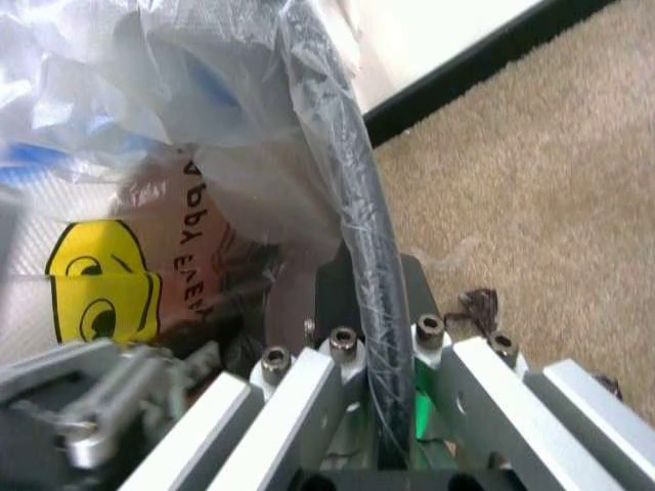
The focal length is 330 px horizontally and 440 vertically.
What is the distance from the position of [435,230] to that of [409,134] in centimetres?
13.0

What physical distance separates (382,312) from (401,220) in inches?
14.60

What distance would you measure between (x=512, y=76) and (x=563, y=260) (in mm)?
215

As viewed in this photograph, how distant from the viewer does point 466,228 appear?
40.4cm

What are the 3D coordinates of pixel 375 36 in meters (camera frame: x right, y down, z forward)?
(0.060, -0.189, 0.393)

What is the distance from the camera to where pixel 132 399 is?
0.104m

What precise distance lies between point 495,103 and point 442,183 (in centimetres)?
11.4

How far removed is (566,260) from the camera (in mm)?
346

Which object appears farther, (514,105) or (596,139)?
(514,105)

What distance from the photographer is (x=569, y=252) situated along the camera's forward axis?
347 millimetres

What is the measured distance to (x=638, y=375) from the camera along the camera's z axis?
28.9cm

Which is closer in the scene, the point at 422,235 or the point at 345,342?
the point at 345,342

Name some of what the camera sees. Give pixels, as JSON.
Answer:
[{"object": "garbage bag", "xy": [206, 144]}]

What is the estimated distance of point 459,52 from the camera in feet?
1.404

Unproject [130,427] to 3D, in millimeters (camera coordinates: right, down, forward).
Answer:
(-60, 41, 102)

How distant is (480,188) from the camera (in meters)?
0.415

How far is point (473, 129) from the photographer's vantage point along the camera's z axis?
0.450 meters
